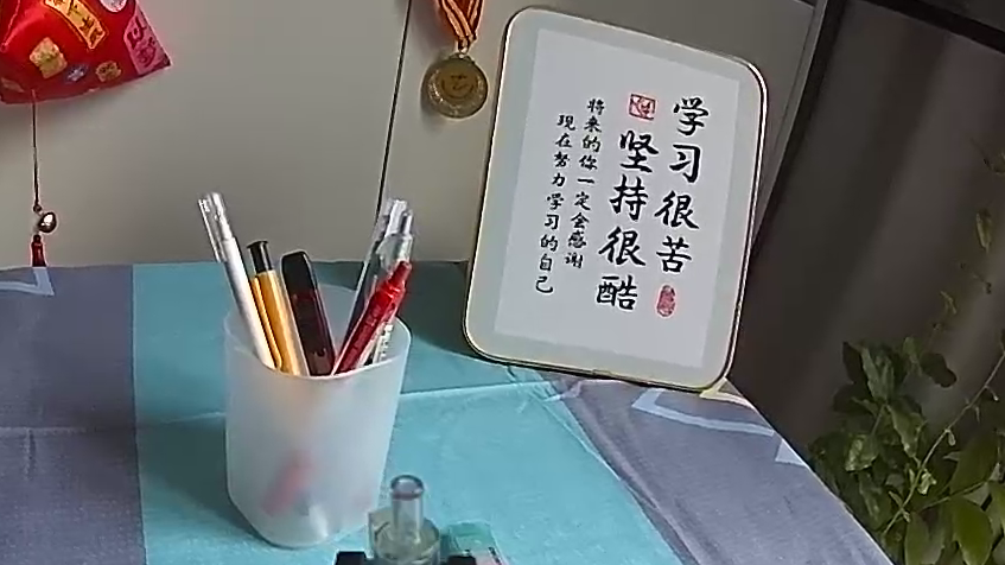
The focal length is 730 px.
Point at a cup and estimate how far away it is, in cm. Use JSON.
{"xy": [309, 445], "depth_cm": 28.5}
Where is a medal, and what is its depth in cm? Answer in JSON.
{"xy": [455, 81], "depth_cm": 69.0}
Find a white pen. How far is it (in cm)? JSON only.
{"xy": [223, 241], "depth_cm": 28.7}
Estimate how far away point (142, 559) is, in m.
0.295
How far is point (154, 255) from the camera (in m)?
0.720
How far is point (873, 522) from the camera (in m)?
0.596
